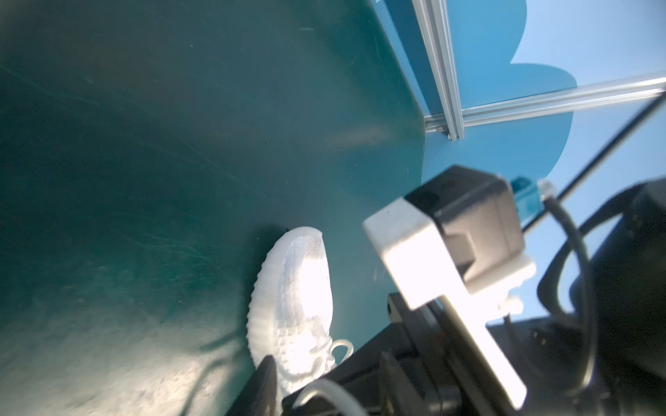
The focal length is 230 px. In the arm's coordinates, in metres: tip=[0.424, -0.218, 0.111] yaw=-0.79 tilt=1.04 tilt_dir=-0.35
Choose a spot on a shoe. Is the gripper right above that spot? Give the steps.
Shoe: pixel (290, 315)
Going straight down, the gripper lands at: (196, 304)
Offset right in the picture ≈ 0.050 m
Offset up in the picture ≈ -0.018 m
Picture right, in the arm's axes = (cos(yaw), sin(yaw)) = (cos(-0.79), sin(-0.79)) = (0.704, -0.710)
Picture up, in the arm's axes = (-sin(yaw), cos(yaw)) = (0.710, 0.704)
Move = offset right × picture right + offset up × picture up = 0.050 × (0.704, -0.710) + (-0.018) × (0.710, 0.704) = (0.022, -0.048) m
Goal = tip + move = (0.424, -0.218) + (0.022, -0.048) = (0.446, -0.266) m
Length of the move = √(0.022² + (-0.048)²) = 0.053 m
Lined up (within 0.02 m)? 0.053 ≥ 0.02, so no
